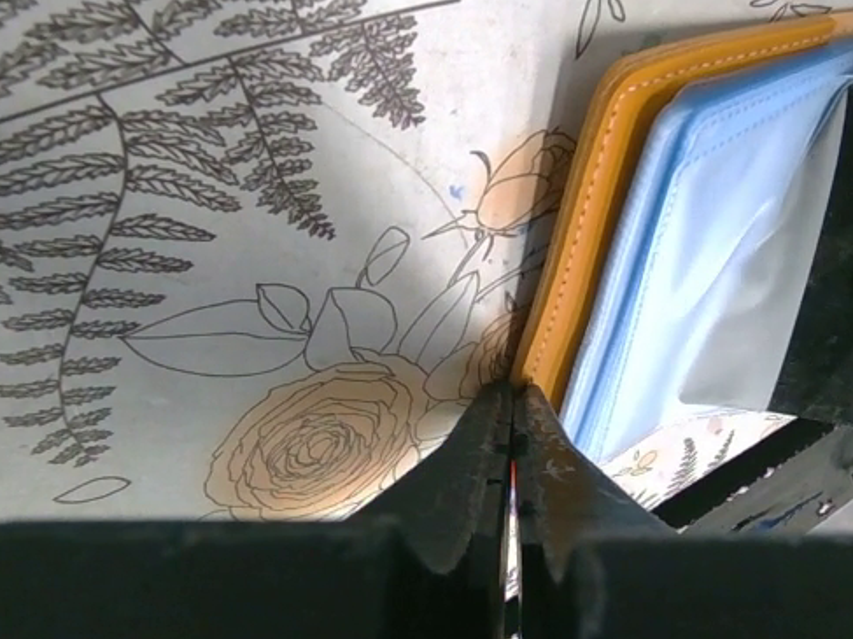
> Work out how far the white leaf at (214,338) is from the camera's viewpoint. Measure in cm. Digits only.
10.1
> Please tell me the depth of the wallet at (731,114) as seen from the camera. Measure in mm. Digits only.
122
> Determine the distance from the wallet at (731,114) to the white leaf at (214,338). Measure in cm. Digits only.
8.6
